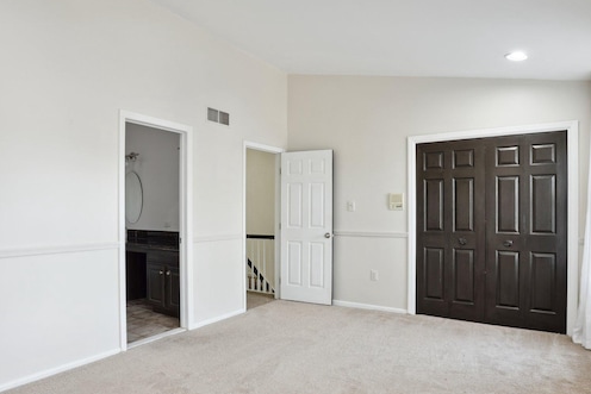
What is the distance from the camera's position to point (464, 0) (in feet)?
8.91

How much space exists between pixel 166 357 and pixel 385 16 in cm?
312

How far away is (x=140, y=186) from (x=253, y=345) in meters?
2.91

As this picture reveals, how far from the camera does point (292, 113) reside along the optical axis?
566 centimetres

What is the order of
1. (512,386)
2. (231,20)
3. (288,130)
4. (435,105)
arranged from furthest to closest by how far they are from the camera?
(288,130)
(435,105)
(231,20)
(512,386)

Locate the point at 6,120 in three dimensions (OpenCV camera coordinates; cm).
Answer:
(-187, -49, 279)

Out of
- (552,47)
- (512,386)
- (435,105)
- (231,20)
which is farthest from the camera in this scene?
(435,105)

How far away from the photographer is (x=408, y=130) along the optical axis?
489 cm

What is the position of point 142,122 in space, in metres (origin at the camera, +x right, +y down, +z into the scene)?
(-1.33, -0.65, 3.74)

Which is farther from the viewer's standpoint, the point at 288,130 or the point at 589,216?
the point at 288,130

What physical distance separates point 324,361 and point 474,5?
273 centimetres

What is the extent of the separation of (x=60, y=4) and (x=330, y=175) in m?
3.20

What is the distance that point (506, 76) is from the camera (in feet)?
14.0

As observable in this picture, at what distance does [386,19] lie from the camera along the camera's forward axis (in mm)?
3242

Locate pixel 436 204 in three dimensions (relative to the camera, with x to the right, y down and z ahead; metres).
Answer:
(1.59, 0.08, 4.69)

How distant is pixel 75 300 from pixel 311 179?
3.04m

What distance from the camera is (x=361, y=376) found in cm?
291

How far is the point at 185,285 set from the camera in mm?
4132

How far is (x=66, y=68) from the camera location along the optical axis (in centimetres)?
315

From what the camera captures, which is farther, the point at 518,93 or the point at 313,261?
the point at 313,261

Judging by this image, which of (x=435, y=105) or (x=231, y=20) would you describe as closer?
(x=231, y=20)

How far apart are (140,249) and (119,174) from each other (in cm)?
174

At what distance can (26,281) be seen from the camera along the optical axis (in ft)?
9.36
